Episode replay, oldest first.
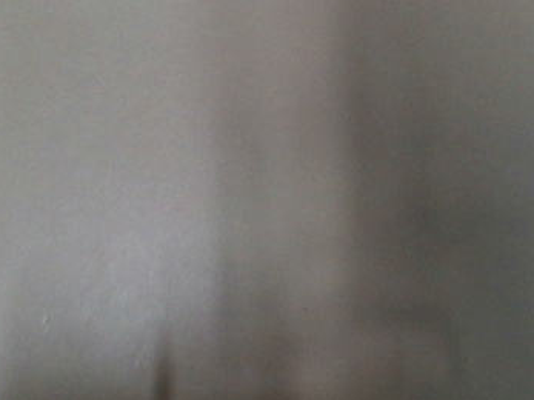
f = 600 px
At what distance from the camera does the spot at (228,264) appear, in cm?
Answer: 33.3 cm
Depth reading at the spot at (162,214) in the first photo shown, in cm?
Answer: 33.4 cm
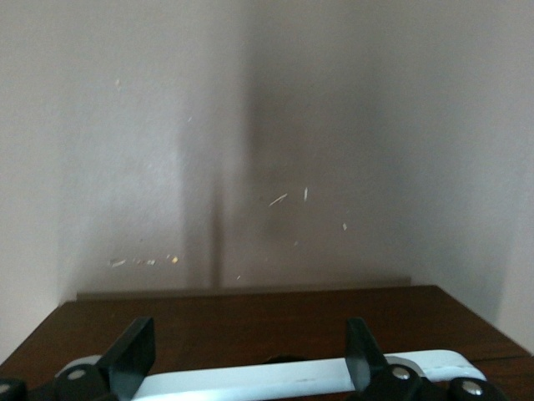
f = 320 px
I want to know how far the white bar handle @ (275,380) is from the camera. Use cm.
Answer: 13.4 cm
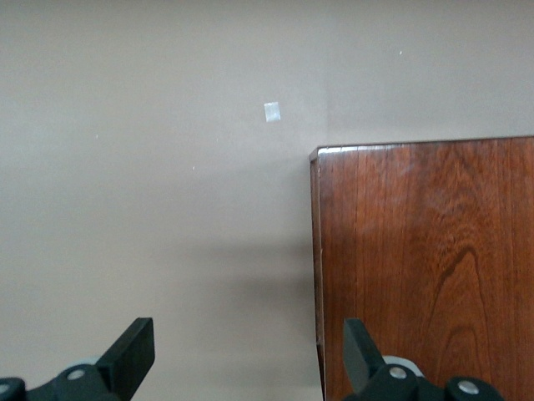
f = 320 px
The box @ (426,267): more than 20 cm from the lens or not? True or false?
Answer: true
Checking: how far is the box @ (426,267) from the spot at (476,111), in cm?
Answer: 32.5 cm
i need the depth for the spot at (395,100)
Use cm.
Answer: 52.9 cm
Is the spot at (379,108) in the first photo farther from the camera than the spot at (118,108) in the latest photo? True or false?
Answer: false
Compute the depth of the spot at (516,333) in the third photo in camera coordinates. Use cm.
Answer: 35.1 cm
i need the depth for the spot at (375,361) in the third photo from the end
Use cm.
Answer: 33.2 cm
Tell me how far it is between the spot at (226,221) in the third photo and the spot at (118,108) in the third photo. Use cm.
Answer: 27.1 cm
